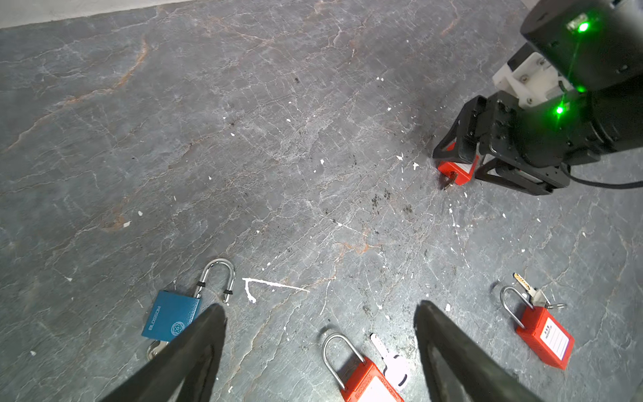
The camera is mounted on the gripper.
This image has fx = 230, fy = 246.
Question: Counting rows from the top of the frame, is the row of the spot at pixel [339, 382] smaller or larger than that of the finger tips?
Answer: Larger

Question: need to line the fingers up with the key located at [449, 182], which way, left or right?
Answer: Right

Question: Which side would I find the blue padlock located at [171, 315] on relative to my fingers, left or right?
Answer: Left

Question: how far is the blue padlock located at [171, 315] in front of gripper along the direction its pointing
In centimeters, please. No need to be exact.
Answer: 7 centimeters

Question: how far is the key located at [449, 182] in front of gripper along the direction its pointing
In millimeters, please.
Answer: 222 millimeters

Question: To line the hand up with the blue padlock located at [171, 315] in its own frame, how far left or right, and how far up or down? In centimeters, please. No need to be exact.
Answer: 13 centimeters left and 9 centimeters down

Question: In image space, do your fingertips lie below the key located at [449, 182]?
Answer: Yes

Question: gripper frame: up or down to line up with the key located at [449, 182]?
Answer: Down

